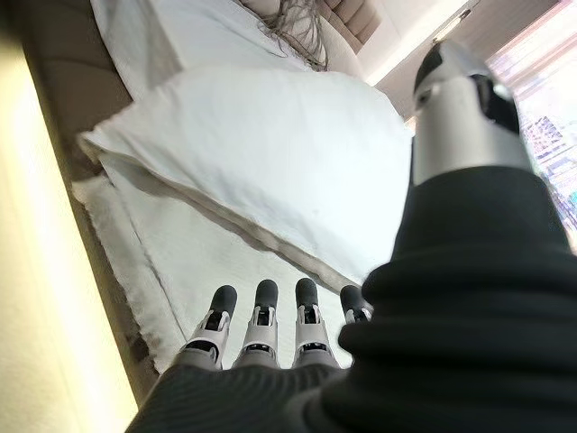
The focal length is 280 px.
The depth of pixel (286,150) is 497 millimeters.
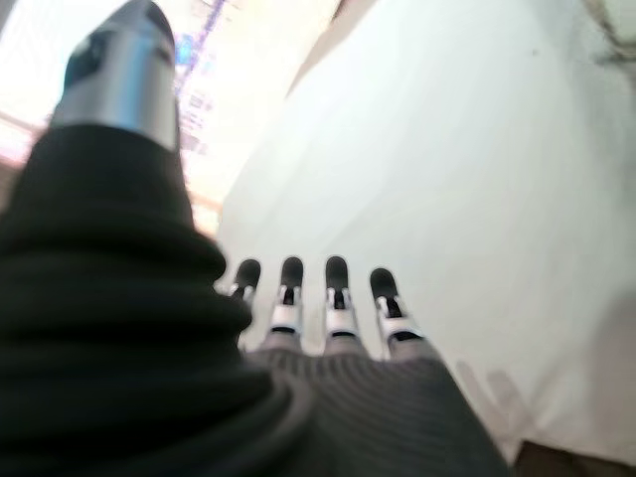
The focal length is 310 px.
The depth of pixel (563,254) is 286 millimeters.
